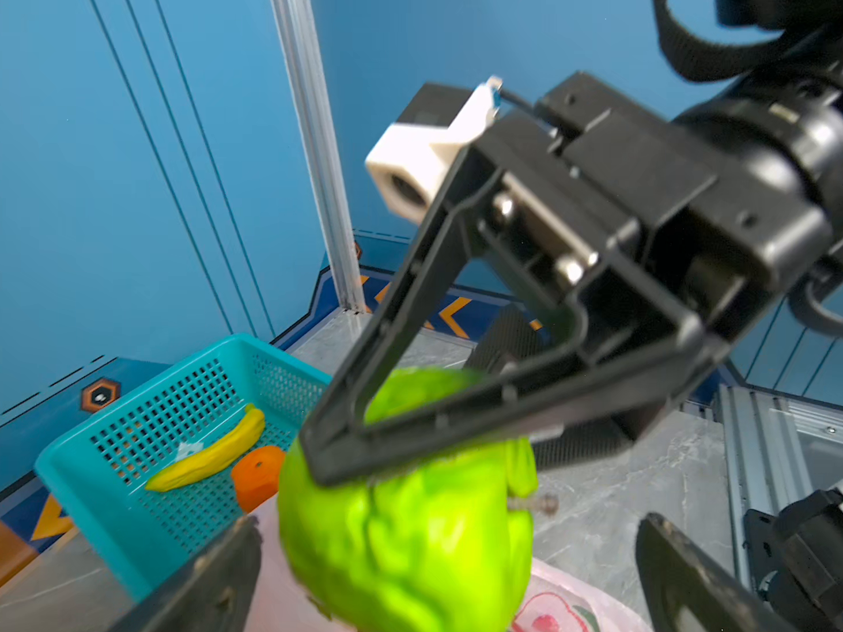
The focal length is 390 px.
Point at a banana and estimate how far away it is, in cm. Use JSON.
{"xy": [219, 455], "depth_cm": 51.9}
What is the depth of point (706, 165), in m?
0.076
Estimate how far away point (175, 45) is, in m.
0.504
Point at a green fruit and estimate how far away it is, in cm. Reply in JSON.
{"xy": [411, 549], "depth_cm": 7.8}
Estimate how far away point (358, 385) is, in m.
0.089
